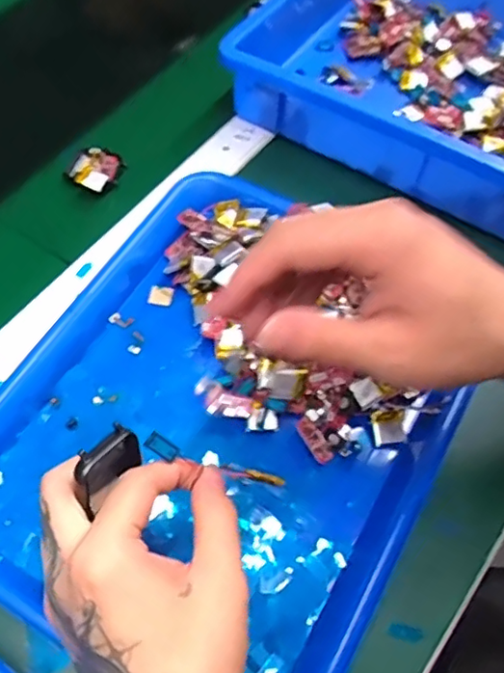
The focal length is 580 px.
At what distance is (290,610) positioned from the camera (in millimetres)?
313

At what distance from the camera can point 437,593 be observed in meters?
0.333

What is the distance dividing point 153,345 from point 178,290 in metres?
0.049

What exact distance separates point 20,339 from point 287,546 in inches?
9.06

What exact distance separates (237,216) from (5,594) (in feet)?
0.978

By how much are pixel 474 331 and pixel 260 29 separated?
454 mm

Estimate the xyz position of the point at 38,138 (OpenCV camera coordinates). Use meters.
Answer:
(-0.495, -0.445, 1.325)

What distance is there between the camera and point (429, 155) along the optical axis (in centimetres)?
44.6

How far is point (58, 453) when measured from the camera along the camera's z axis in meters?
0.347

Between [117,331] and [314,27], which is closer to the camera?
[117,331]

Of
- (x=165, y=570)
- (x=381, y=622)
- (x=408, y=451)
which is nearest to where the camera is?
(x=165, y=570)

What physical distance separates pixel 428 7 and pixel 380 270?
448 millimetres

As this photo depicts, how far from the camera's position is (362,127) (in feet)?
1.515

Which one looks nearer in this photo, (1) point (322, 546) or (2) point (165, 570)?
(2) point (165, 570)

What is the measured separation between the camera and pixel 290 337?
240 millimetres

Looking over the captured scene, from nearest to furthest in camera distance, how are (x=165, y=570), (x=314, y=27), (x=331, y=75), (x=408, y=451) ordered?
1. (x=165, y=570)
2. (x=408, y=451)
3. (x=331, y=75)
4. (x=314, y=27)

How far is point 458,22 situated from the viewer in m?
0.568

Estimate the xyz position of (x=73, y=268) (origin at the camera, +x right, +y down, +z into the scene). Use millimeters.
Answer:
(-140, -51, 445)

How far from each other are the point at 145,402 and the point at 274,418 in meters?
0.085

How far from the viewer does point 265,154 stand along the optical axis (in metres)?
0.535

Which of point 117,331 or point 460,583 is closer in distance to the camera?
point 460,583

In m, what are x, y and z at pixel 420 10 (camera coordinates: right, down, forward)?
(0.145, -0.288, 0.588)

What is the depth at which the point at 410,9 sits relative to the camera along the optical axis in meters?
0.592
